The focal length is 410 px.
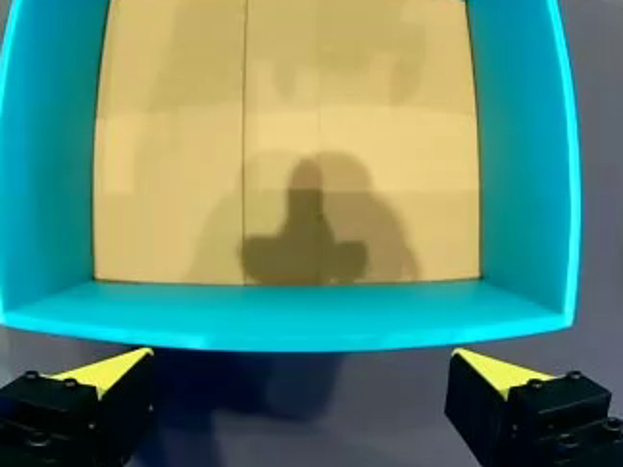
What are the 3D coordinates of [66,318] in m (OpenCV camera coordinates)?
(-0.152, 0.055, 0.217)

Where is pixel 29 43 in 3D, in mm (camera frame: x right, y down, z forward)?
(-200, -131, 214)

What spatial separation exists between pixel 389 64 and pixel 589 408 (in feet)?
1.078

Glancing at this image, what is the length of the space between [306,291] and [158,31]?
270 mm

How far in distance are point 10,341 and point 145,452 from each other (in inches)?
7.52

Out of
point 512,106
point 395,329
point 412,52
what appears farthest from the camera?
point 412,52

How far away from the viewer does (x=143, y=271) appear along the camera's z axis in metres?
0.340

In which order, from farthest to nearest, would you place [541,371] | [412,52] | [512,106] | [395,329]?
[541,371] → [412,52] → [512,106] → [395,329]

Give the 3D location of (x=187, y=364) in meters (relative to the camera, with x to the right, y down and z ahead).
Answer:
(-0.114, 0.122, 0.352)

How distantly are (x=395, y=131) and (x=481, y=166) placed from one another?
0.279 feet

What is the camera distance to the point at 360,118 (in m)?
0.337

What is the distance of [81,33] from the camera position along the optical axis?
284 millimetres

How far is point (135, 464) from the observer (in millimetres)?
359

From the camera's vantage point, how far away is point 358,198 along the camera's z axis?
0.341m

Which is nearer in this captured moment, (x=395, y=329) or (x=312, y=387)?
(x=395, y=329)

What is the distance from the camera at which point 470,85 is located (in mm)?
336

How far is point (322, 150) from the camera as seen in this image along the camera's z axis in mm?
338

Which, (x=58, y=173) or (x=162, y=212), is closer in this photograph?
(x=58, y=173)

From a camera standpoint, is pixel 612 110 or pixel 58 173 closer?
pixel 58 173

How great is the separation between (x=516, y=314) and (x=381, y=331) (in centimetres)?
9.1

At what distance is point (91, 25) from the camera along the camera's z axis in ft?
0.975

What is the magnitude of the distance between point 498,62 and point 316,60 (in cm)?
15.7

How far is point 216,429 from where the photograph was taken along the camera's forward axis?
0.357 m
